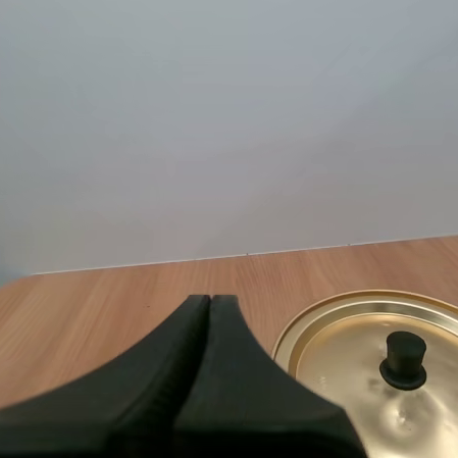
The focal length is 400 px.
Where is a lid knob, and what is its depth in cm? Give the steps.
Location: (403, 371)
Edges: (402, 332), (402, 390)
Size in pixels = 390 - 332 = 58 px
Actual size ~ 3.3 cm
Depth = focal length * actual size / size in pixels = 400 * 3.3 / 58 = 22.8 cm
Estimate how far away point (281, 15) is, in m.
0.407
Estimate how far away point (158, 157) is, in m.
0.476
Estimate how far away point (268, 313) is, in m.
0.421
